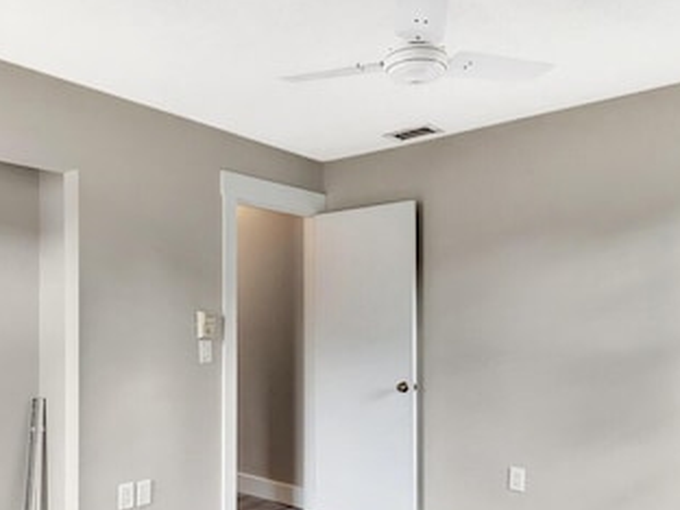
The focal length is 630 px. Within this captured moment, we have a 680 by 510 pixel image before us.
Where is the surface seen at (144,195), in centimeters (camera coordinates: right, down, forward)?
(-100, -29, 323)

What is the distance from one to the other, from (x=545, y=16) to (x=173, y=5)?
132 cm

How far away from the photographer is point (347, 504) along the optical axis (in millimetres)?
3888

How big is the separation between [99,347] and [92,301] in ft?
0.72

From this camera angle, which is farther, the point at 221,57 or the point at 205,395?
the point at 205,395

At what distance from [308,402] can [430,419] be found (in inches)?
36.1

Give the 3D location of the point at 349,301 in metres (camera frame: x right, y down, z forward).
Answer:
(0.06, 0.32, 4.01)

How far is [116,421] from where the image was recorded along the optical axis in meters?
2.97

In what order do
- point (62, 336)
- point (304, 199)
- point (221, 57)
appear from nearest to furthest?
point (221, 57)
point (62, 336)
point (304, 199)

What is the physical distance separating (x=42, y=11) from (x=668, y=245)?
9.20 ft

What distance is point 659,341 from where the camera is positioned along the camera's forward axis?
2.97m

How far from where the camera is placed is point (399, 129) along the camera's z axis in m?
3.68

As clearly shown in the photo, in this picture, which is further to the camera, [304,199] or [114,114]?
[304,199]

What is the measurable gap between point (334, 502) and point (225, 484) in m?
0.87

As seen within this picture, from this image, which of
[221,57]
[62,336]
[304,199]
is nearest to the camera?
[221,57]

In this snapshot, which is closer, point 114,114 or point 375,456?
point 114,114

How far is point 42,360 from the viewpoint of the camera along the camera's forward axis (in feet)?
11.0

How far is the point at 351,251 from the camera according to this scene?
4.04 metres

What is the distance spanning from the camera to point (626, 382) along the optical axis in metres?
3.04

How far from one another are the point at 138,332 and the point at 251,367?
171cm

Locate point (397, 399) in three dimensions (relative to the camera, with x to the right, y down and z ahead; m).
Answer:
(0.35, 0.89, 3.73)

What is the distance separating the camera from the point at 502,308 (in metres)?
3.50

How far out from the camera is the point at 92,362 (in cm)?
290
